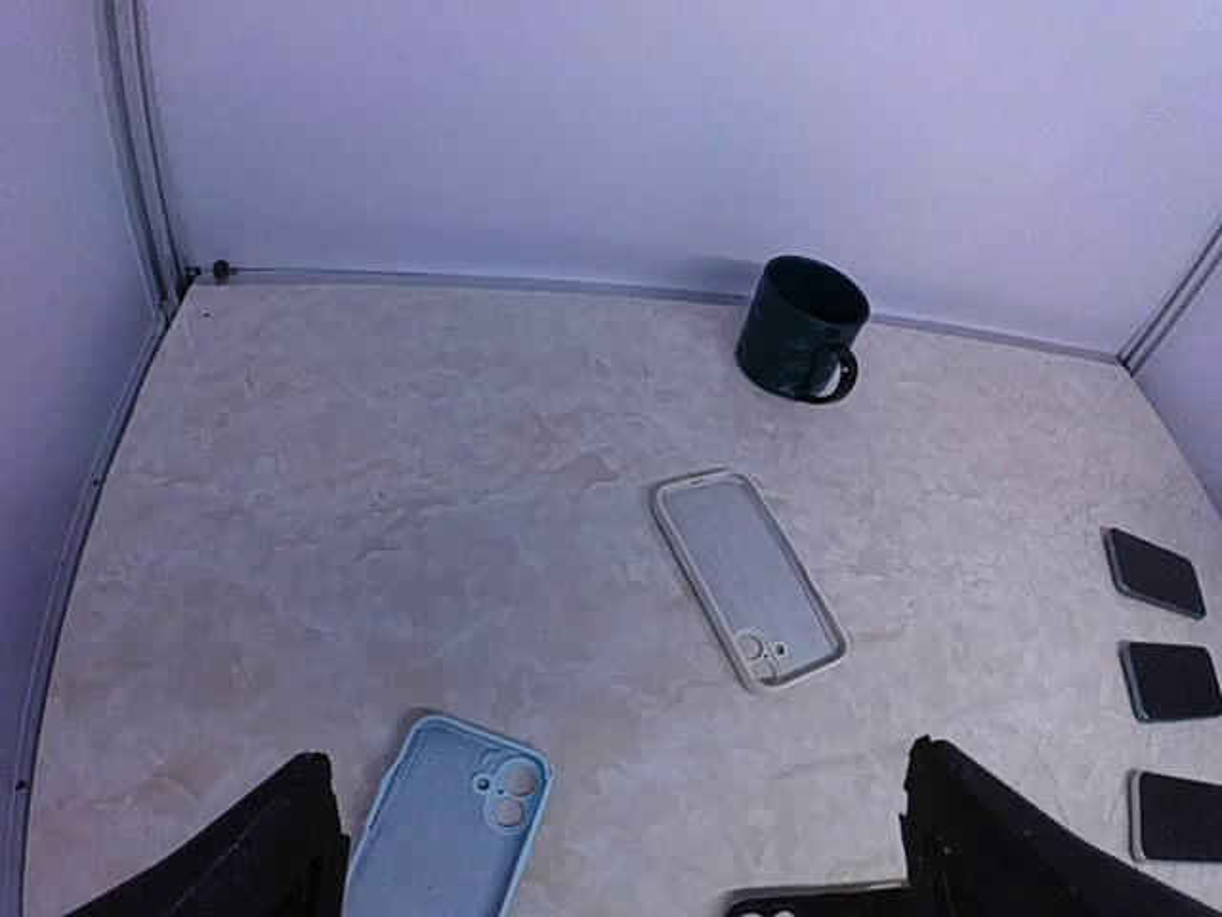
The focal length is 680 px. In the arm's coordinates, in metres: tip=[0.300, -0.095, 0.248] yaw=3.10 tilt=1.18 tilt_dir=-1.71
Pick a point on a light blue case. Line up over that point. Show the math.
Light blue case: pixel (443, 849)
Going straight down, the gripper lands at: (517, 893)
Gap right in the picture ≈ -0.036 m
Gap up in the picture ≈ 0.021 m
Picture right, in the arm's axes = (cos(yaw), sin(yaw)) = (cos(3.10), sin(3.10)) = (-0.999, 0.042)
Picture up, in the arm's axes = (-sin(yaw), cos(yaw)) = (-0.042, -0.999)
Move = gap right * picture right + gap up * picture up = -0.036 * (-0.999, 0.042) + 0.021 * (-0.042, -0.999) = (0.035, -0.022) m
Goal = tip + move = (0.300, -0.095) + (0.035, -0.022) = (0.335, -0.117) m
Length of the move = sqrt(0.035^2 + (-0.022)^2) = 0.041 m
Lined up before the move (within 0.02 m)? 0.041 >= 0.02, so no
